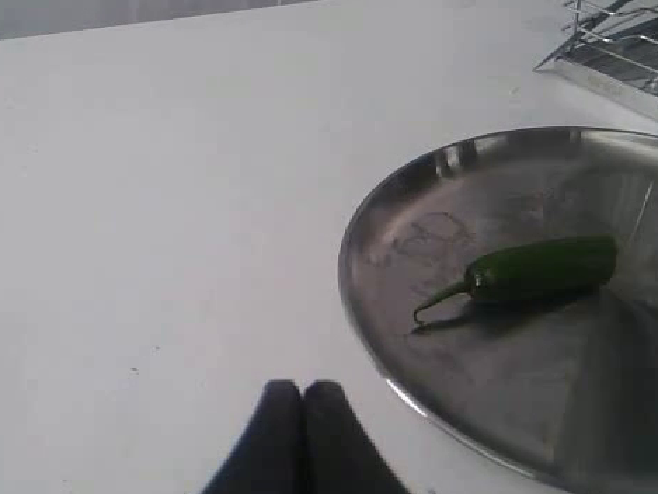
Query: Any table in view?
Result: yep
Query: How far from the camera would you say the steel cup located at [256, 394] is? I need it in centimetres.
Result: I don't see any steel cup in this image.
